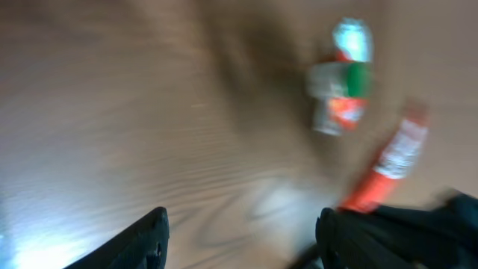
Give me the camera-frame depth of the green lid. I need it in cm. approx. 41.5 cm
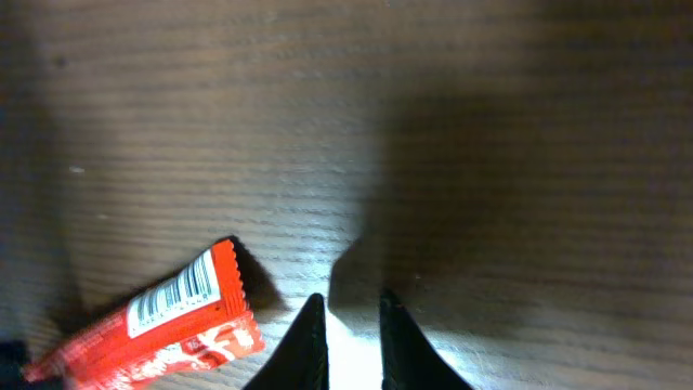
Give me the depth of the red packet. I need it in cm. approx. 10.4 cm
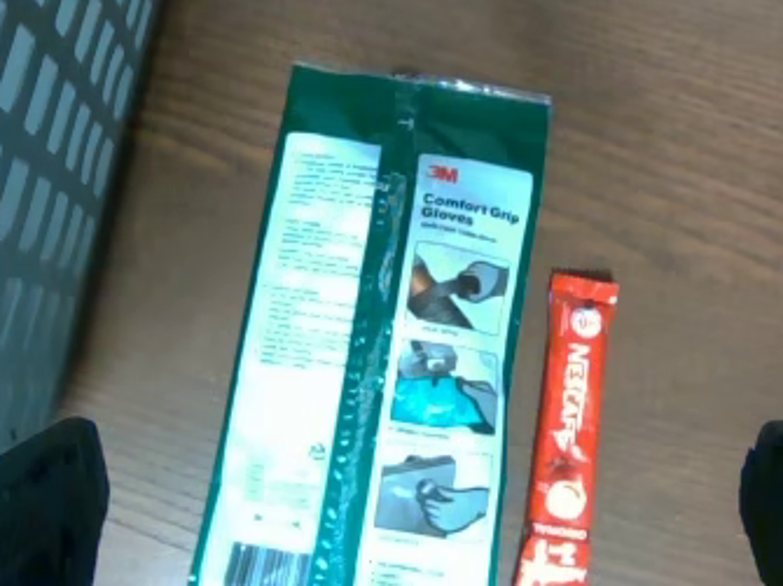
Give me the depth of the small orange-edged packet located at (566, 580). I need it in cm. approx. 34.5 cm
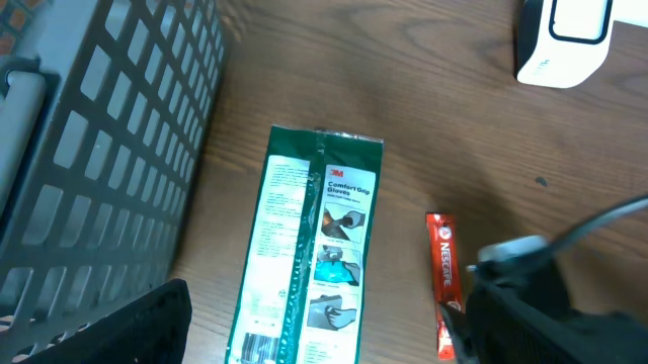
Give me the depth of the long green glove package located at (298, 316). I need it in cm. approx. 34.2 cm
